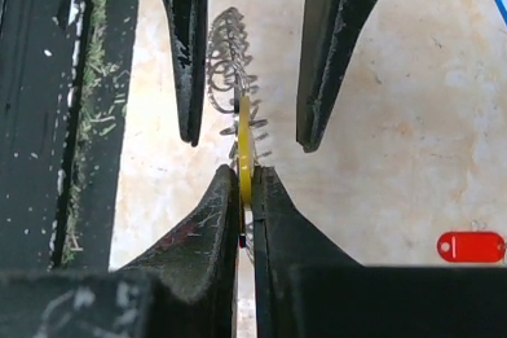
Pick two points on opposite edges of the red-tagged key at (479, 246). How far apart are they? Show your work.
True span ≈ 4.8 cm
Endpoints: (437, 246), (505, 246)
Span in the image = 505 - 437 = 68 px
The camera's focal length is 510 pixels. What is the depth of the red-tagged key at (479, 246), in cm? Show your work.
Distance = focal length * true span / span in the image = 510 * 4.8 / 68 = 36.0 cm
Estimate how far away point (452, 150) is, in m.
0.374
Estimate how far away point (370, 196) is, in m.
0.371
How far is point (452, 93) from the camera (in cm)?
37.9
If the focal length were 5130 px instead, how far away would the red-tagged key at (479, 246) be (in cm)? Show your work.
Distance = focal length * true span / span in the image = 5130 * 4.8 / 68 = 362.1 cm
